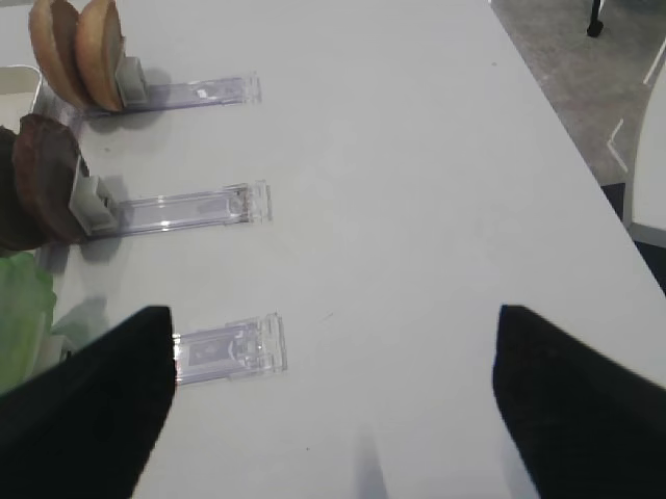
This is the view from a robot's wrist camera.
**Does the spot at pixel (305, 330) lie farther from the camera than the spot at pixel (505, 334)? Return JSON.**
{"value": true}

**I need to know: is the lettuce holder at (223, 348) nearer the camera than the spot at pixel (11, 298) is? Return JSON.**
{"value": false}

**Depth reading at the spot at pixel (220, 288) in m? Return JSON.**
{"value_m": 0.369}

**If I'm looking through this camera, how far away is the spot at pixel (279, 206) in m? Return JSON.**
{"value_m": 0.413}

